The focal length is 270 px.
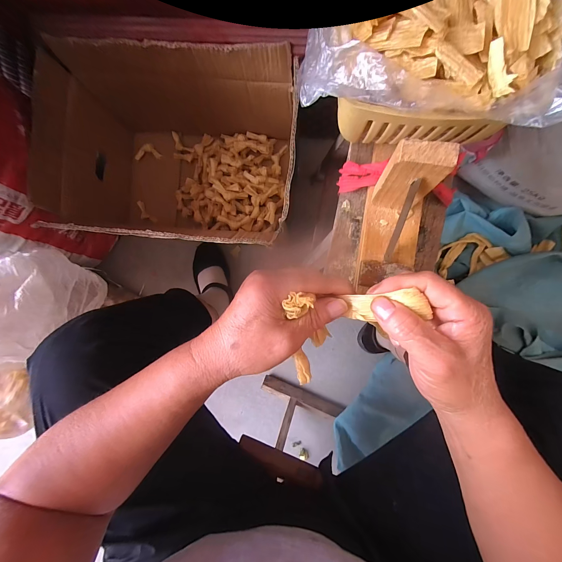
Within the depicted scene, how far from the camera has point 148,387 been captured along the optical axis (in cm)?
20.9

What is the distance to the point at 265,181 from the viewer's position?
0.608 meters

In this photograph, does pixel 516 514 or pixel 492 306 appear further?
pixel 492 306

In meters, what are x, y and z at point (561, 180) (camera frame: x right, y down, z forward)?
(0.482, -0.173, 0.460)

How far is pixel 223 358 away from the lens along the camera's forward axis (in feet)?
0.651

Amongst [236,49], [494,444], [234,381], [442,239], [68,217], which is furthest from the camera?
[234,381]

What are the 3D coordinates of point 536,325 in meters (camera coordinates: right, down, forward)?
(0.522, 0.092, 0.547)

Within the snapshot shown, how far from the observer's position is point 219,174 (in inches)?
25.05

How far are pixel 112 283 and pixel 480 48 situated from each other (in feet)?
2.568

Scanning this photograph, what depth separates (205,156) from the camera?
2.187 ft

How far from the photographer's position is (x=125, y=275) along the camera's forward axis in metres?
0.724

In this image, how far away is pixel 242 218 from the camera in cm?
59.5

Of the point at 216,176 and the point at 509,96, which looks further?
the point at 216,176

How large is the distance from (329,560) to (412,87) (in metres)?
0.404

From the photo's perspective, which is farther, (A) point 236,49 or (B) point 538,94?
(A) point 236,49

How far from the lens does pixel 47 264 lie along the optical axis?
411 millimetres

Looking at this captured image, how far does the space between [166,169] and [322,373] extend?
0.655 m

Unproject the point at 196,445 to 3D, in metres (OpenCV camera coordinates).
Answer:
(-0.111, 0.215, 0.351)

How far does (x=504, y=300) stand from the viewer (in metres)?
0.559

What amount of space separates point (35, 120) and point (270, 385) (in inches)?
27.28

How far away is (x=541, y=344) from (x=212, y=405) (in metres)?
0.747

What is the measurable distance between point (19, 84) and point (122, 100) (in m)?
0.197

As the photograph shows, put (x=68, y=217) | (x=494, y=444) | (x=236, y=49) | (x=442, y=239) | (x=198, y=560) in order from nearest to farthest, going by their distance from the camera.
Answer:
(x=494, y=444), (x=198, y=560), (x=236, y=49), (x=68, y=217), (x=442, y=239)
